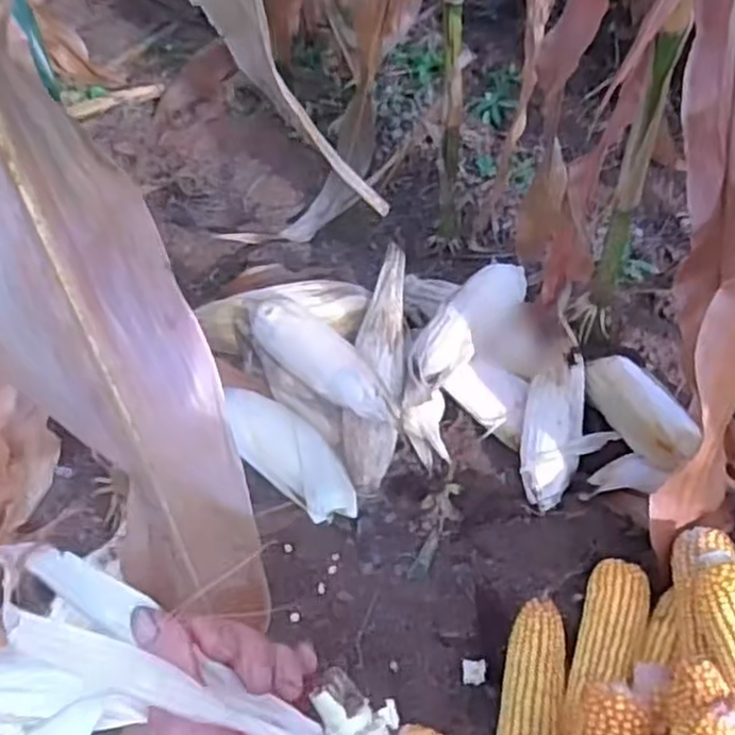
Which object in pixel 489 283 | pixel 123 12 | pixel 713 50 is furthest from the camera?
pixel 123 12

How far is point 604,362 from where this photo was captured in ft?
3.132

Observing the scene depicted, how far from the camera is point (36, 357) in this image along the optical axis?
363 mm

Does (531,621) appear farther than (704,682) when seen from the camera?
Yes

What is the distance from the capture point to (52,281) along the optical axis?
36.4cm

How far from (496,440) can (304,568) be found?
28.9 centimetres

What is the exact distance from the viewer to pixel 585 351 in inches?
38.00

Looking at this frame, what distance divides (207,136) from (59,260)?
1228 mm

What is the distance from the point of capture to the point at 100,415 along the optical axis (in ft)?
1.253

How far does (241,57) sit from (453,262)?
0.643 metres

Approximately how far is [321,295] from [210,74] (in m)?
0.741

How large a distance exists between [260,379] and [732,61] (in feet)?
2.067

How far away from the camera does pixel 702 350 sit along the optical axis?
0.617 meters

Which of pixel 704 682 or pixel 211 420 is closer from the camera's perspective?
pixel 211 420

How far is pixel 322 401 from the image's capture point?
0.971 m

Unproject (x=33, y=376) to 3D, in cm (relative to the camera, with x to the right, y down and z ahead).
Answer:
(-15.4, 0.4, 36.4)

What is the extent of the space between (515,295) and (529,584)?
37.6 cm

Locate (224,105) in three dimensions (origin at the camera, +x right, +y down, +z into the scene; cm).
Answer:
(-27.9, -51.3, 154.8)

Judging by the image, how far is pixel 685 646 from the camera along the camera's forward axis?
745 millimetres

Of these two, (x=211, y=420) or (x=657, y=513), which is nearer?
(x=211, y=420)

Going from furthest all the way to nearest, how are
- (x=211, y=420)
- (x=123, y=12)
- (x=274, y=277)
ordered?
(x=123, y=12) > (x=274, y=277) > (x=211, y=420)

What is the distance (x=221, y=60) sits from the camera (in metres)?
1.551

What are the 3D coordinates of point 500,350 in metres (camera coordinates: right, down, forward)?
(0.171, -0.022, 1.001)
